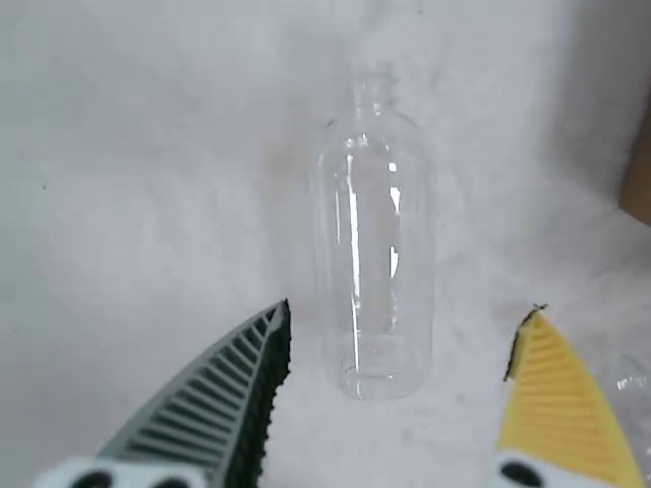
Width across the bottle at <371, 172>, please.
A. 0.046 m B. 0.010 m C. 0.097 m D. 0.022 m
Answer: A
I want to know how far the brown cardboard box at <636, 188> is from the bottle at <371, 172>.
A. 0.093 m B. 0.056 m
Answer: A
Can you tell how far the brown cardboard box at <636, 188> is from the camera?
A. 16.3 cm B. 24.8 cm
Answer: A
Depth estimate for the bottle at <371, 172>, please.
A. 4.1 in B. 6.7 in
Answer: B
